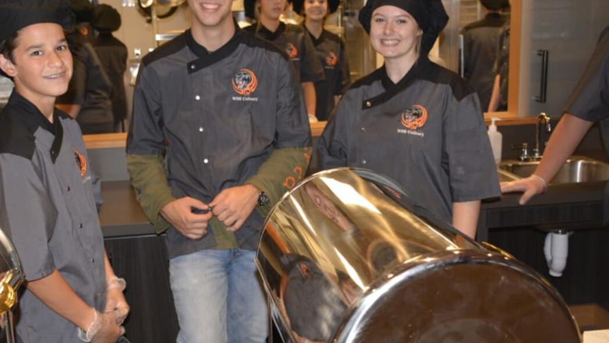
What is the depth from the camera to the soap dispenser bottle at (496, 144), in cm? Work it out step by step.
Edge pixels: (490, 120), (501, 160)
Real span across the view ≈ 16.5 cm
Span in pixels = √((501 − 490)² + (160 − 120)²) = 41 px
Focal length ≈ 670 px
Distance = focal length × real span / span in pixels = 670 × 16.5 / 41 = 269.6 cm
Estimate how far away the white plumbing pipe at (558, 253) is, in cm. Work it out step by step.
Edge pixels: (559, 230), (554, 277)
Real span across the view ≈ 18.2 cm
Span in pixels = √((559 − 554)² + (277 − 230)²) = 47 px
Distance = focal length × real span / span in pixels = 670 × 18.2 / 47 = 259.4 cm
